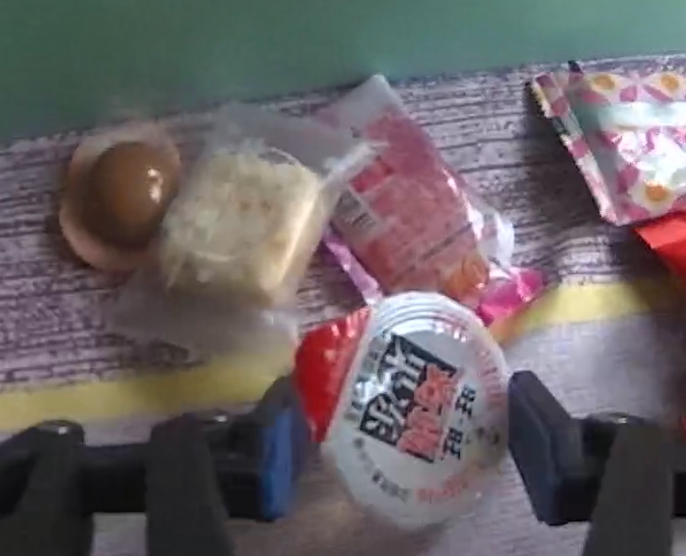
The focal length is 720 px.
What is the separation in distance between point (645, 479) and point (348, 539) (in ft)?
0.296

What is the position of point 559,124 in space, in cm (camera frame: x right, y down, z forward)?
(6.7, -4.7, 21.3)

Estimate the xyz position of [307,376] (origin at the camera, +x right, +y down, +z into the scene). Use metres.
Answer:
(-0.007, 0.018, 0.132)

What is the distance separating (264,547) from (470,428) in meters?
0.056

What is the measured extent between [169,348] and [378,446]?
6.9cm

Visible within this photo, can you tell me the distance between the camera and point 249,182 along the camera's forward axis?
0.179m

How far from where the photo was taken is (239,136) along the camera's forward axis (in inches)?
7.58

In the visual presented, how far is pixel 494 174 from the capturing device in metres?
0.210

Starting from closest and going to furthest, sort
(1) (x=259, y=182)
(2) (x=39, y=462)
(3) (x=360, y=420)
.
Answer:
(2) (x=39, y=462), (3) (x=360, y=420), (1) (x=259, y=182)

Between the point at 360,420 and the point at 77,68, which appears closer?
the point at 360,420

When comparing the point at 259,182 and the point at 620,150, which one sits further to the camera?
the point at 620,150

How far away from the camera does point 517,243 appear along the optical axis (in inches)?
7.79

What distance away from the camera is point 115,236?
0.599ft

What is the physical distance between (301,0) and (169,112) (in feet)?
0.181

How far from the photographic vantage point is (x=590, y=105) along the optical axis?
21.4cm

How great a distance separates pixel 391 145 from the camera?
200mm

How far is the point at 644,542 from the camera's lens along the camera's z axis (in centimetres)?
7.0

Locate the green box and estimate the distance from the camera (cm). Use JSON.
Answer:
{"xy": [399, 19], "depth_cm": 19.7}
